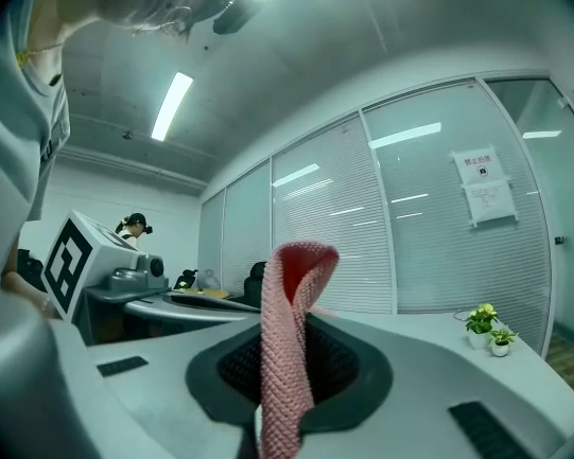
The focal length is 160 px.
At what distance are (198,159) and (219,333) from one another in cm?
358.8

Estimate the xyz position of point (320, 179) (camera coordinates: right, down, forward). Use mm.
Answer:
(276, -410, 1260)

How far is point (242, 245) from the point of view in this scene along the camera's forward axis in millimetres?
1848

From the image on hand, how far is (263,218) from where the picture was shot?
165.1 cm

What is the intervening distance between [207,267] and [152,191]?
1793 mm

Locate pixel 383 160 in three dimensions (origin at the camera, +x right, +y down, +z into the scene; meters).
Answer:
(0.659, -0.479, 0.944)

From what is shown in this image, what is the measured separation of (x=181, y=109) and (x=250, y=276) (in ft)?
8.619

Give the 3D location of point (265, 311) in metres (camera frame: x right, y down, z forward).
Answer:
(-0.012, 0.044, 0.080)

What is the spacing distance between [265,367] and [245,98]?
279.0 centimetres

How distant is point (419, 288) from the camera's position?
72.7cm

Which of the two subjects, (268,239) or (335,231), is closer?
(335,231)

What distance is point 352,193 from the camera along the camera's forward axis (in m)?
1.070

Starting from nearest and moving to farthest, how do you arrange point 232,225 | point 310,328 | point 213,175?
point 310,328 < point 232,225 < point 213,175

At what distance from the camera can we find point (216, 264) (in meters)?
2.227

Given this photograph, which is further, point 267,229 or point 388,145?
point 267,229

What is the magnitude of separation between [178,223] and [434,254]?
3.492m

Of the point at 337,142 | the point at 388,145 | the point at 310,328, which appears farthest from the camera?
the point at 337,142

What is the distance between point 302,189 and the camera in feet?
4.486

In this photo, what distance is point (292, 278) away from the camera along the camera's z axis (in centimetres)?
10.0

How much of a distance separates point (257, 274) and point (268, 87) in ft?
7.904

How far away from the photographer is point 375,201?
0.961 m

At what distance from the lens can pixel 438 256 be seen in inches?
26.79

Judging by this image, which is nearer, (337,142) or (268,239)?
(337,142)
